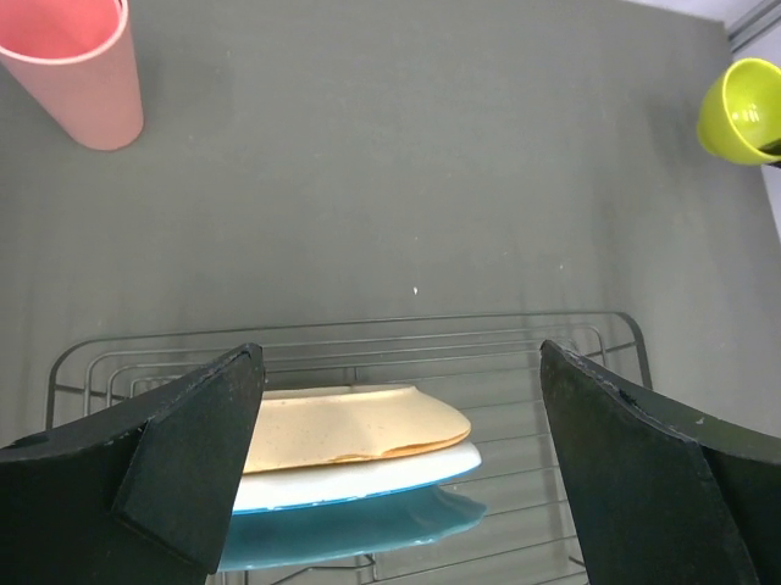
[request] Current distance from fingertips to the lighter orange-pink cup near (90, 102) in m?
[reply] 0.310
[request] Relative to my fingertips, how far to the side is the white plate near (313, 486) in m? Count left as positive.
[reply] +0.034
